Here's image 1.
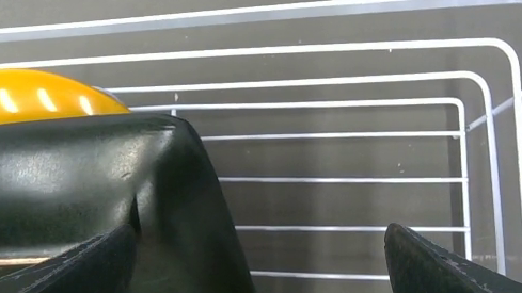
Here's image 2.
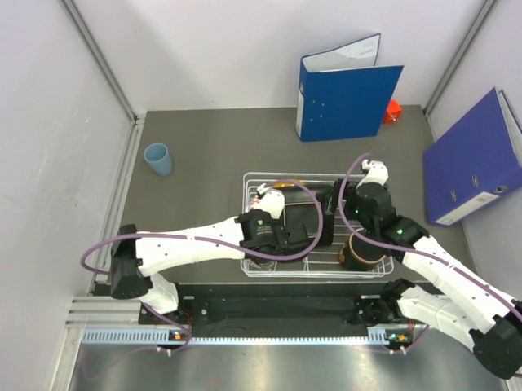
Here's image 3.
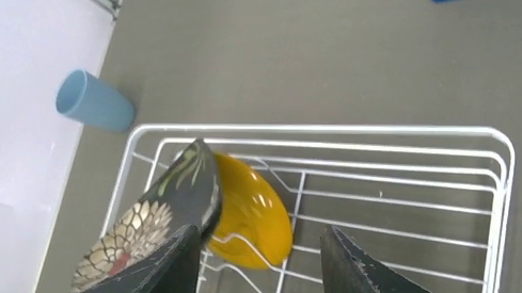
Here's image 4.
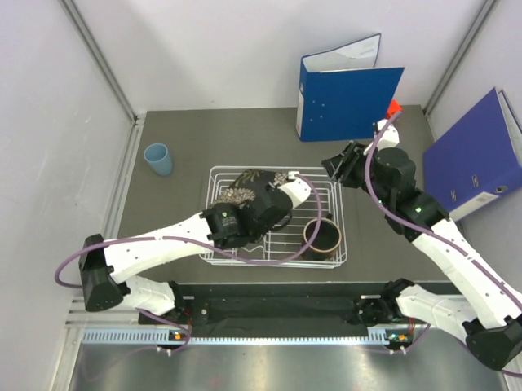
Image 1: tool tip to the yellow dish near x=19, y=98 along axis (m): 0.075
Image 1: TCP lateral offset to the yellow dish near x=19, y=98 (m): left: 0.115
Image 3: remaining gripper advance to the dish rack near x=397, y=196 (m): 0.174
